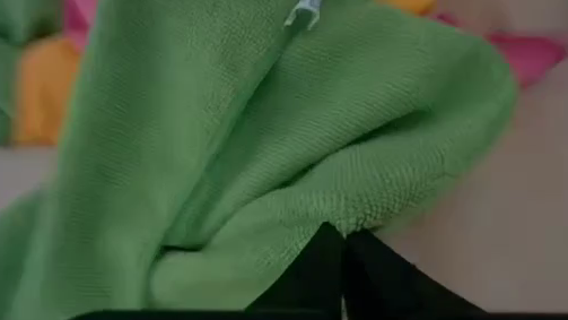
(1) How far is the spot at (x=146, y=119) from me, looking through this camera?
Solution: Depth: 166 millimetres.
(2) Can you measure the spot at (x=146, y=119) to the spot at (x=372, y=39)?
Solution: Approximately 102 millimetres.
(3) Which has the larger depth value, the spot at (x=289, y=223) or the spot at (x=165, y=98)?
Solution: The spot at (x=165, y=98) is the farther one.
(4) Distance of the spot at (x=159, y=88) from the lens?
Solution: 164 millimetres or so.
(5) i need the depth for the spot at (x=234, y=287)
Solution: Roughly 144 millimetres from the viewpoint.
